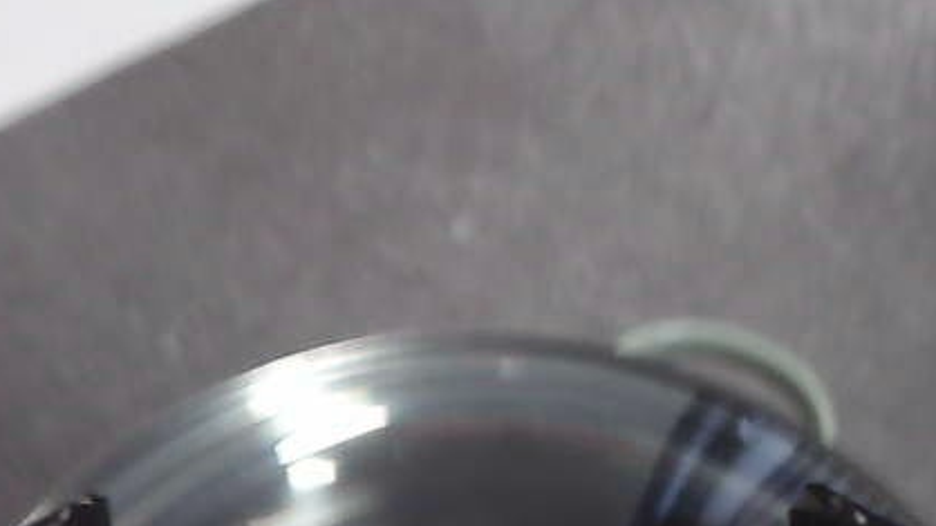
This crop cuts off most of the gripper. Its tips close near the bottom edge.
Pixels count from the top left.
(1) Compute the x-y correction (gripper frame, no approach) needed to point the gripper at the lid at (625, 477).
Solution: 4.7 cm to the right, 6.7 cm down
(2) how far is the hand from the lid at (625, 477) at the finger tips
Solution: 15.5 cm
